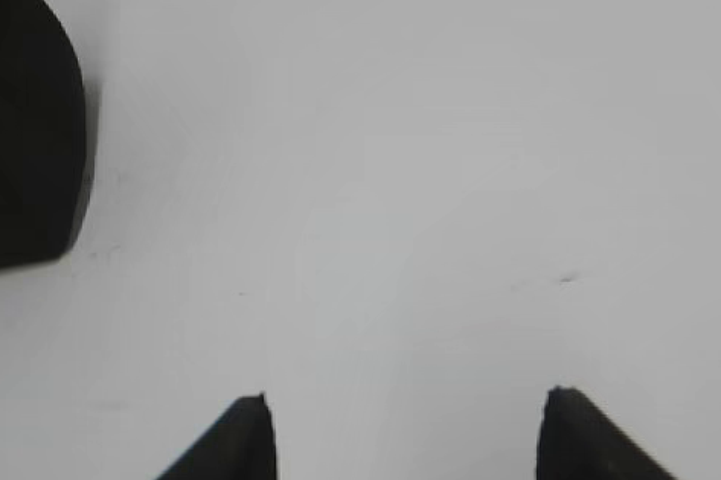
Before approaching the black bag seen at column 5, row 90, the arm must first move 194 millimeters left and 12 millimeters up.
Along the gripper's pointing direction, the black bag seen at column 5, row 90 lies ahead of the fingertips by 288 millimeters.
